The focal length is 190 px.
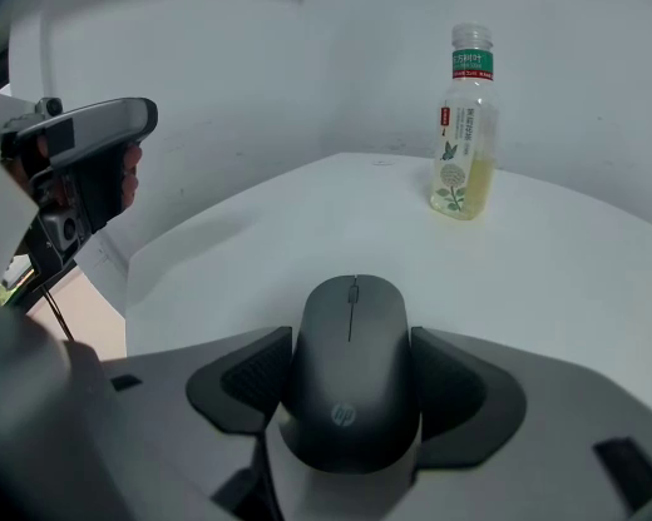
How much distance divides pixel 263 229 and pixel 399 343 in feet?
0.703

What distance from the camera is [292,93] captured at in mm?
587

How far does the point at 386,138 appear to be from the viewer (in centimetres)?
57.0

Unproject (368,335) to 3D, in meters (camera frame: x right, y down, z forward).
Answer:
(0.019, 0.035, 0.086)

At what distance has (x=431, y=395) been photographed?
0.212 ft

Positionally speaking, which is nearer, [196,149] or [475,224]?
[475,224]

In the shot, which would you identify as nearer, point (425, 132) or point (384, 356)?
point (384, 356)

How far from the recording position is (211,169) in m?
0.554

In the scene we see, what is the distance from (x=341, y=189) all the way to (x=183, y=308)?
27.5 centimetres

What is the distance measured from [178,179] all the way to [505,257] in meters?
0.780

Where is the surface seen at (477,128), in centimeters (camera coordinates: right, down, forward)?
(13.2, -11.6, 11.3)

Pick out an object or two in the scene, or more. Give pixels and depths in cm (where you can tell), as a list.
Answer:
- white table [571,284]
- black computer mouse [351,402]: 6.6 cm

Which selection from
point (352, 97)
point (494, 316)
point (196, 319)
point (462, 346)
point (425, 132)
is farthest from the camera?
point (352, 97)

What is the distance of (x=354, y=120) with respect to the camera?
2.012 ft

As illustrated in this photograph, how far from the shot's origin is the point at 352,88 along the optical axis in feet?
1.733

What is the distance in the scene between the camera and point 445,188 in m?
0.173

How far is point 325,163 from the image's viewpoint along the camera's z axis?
470 mm
